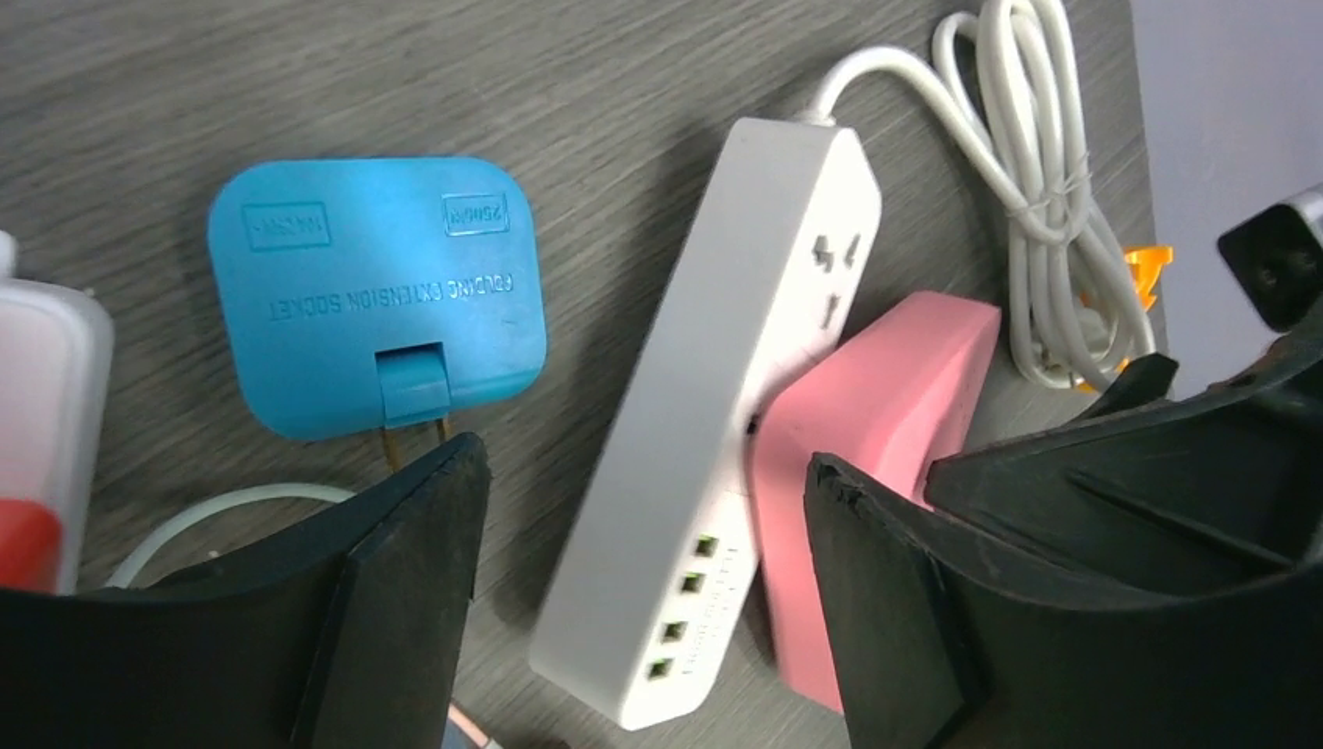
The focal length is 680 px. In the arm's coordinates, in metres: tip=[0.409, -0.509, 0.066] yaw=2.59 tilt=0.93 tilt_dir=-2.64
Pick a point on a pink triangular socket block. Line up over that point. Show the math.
Pink triangular socket block: pixel (879, 404)
Where the gripper would land: (560, 430)
Gap right in the picture ≈ 0.054 m
Gap up in the picture ≈ 0.010 m
Picture right, in the arm's axes = (cos(yaw), sin(yaw)) = (cos(2.59), sin(2.59)) = (-0.852, 0.524)
Picture up, in the arm's axes = (-sin(yaw), cos(yaw)) = (-0.524, -0.852)
Move = gap right * picture right + gap up * picture up = 0.054 * (-0.852, 0.524) + 0.010 * (-0.524, -0.852) = (-0.051, 0.020) m
New position = tip + move = (0.409, -0.509) + (-0.051, 0.020) = (0.358, -0.489) m
Length of the move = sqrt((-0.051)^2 + 0.020^2) = 0.055 m
Lined up before moving (within 0.02 m)? 0.055 >= 0.02, so no
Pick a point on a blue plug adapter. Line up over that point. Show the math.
Blue plug adapter: pixel (373, 250)
Where the gripper would land: (560, 430)
Gap right in the picture ≈ -0.051 m
Gap up in the picture ≈ 0.044 m
Picture right, in the arm's axes = (cos(yaw), sin(yaw)) = (cos(2.59), sin(2.59)) = (-0.852, 0.524)
Picture up, in the arm's axes = (-sin(yaw), cos(yaw)) = (-0.524, -0.852)
Move = gap right * picture right + gap up * picture up = -0.051 * (-0.852, 0.524) + 0.044 * (-0.524, -0.852) = (0.020, -0.064) m
New position = tip + move = (0.409, -0.509) + (0.020, -0.064) = (0.429, -0.573) m
Length of the move = sqrt(0.020^2 + (-0.064)^2) = 0.067 m
Lined up before moving (within 0.02 m)? 0.067 >= 0.02, so no
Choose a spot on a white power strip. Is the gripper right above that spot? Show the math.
White power strip: pixel (659, 560)
Where the gripper would land: (560, 430)
Gap right in the picture ≈ 0.008 m
Gap up in the picture ≈ -0.028 m
Picture right, in the arm's axes = (cos(yaw), sin(yaw)) = (cos(2.59), sin(2.59)) = (-0.852, 0.524)
Picture up, in the arm's axes = (-sin(yaw), cos(yaw)) = (-0.524, -0.852)
Move = gap right * picture right + gap up * picture up = 0.008 * (-0.852, 0.524) + (-0.028) * (-0.524, -0.852) = (0.008, 0.028) m
New position = tip + move = (0.409, -0.509) + (0.008, 0.028) = (0.417, -0.481) m
Length of the move = sqrt(0.008^2 + 0.028^2) = 0.029 m
Lined up (within 0.02 m)? 0.029 >= 0.02, so no
